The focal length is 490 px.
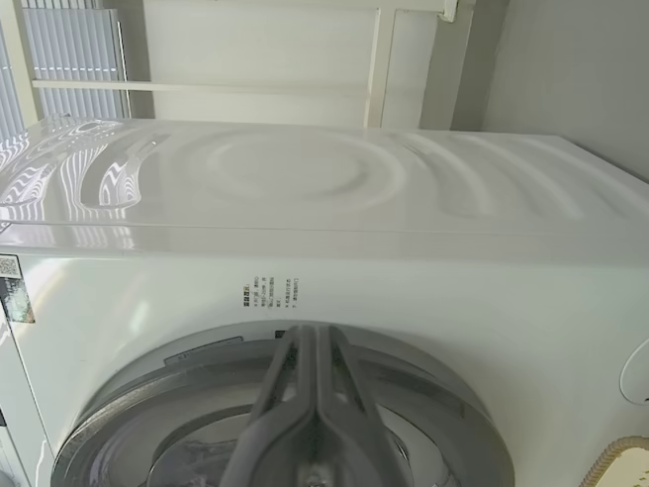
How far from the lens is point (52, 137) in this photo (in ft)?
1.872

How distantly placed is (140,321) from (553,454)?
17.02 inches

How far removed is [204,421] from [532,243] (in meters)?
0.330

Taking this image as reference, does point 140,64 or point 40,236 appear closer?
point 40,236

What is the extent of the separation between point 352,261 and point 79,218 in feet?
0.770

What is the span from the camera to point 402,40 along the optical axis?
3.708 feet

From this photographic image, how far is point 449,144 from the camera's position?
2.159 ft

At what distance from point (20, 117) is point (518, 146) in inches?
43.73

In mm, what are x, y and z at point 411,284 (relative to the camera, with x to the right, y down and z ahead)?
(69, 33, 390)

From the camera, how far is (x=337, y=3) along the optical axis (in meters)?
1.039

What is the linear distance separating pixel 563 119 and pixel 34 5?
1.101 m

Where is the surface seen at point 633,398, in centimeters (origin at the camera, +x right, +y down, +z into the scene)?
(29.5, 14.8, 46.5)

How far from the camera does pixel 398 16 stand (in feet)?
3.632

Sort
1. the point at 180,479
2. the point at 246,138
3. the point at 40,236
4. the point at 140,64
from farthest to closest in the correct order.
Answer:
the point at 140,64
the point at 246,138
the point at 180,479
the point at 40,236

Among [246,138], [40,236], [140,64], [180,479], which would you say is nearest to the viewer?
[40,236]

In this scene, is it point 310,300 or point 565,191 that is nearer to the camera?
point 310,300

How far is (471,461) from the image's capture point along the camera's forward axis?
42.5 cm

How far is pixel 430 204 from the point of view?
47.4 centimetres

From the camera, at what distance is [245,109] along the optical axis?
1.176m

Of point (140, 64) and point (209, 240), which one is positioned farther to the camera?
point (140, 64)

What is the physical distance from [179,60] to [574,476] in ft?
3.559

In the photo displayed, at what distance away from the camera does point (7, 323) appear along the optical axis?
383 millimetres

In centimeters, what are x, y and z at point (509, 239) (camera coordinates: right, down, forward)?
(15.7, -0.3, 41.8)
